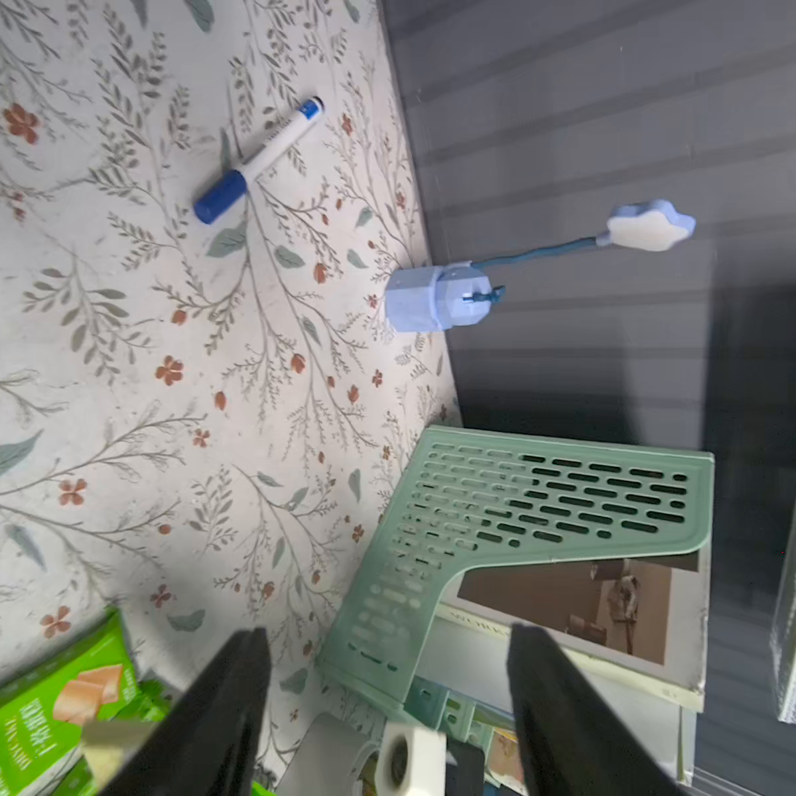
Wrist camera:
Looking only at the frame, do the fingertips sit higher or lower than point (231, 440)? In the frame, the fingertips appear lower than point (231, 440).
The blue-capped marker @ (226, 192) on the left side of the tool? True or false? true
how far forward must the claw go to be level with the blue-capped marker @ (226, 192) Looks like 0.243 metres.
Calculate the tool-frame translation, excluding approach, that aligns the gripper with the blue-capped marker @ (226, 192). You'd move 0.098 metres to the left and 0.070 metres up.
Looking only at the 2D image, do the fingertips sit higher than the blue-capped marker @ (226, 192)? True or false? False.
